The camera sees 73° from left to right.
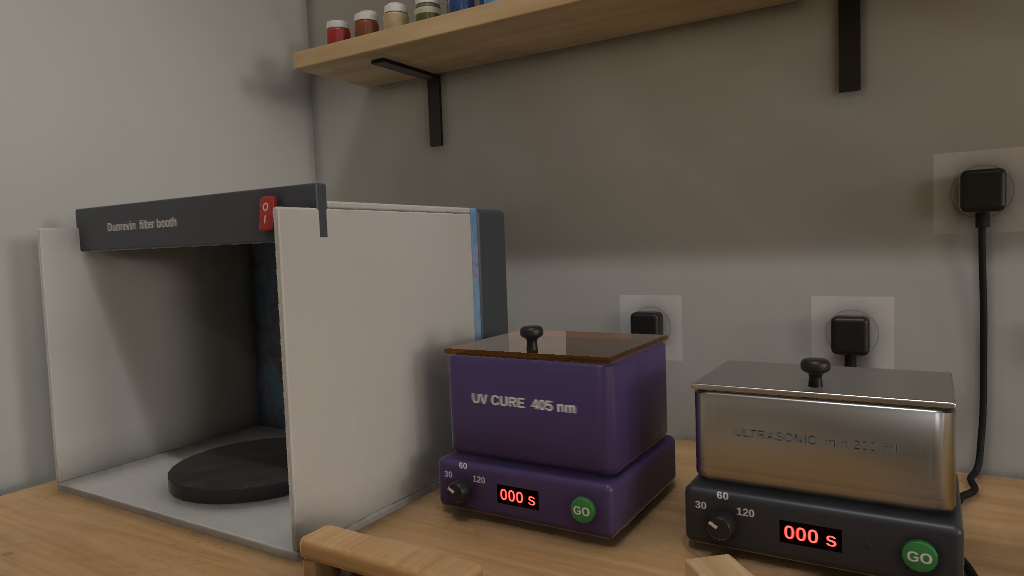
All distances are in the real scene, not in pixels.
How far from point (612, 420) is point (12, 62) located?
0.741 metres

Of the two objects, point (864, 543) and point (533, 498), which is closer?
point (864, 543)

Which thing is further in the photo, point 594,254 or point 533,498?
point 594,254

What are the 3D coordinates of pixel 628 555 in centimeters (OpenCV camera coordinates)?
(8.7, 20.1, 51.6)

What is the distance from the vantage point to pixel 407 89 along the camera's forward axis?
1003mm

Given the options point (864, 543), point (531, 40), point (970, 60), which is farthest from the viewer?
point (531, 40)

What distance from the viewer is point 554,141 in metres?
0.885

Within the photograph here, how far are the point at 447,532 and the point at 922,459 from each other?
1.164 ft

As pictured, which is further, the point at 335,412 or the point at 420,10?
the point at 420,10

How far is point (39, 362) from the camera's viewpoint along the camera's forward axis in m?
0.769

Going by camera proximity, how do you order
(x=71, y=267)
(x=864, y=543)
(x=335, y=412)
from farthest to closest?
(x=71, y=267), (x=335, y=412), (x=864, y=543)

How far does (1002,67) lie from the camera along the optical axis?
0.639 m

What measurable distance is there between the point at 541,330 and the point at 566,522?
0.155 meters

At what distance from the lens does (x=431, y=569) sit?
428 millimetres

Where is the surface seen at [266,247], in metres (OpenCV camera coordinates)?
(-0.317, -0.052, 0.889)

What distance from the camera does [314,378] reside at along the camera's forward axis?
1.762ft

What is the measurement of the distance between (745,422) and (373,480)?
12.27 inches

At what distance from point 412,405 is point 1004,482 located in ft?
1.814

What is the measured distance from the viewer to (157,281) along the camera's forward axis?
0.797 m

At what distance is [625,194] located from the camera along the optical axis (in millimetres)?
840

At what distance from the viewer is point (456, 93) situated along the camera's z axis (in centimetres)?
95.9

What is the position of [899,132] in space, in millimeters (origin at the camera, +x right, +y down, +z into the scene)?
(386, -155, 686)

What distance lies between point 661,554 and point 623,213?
43.9cm
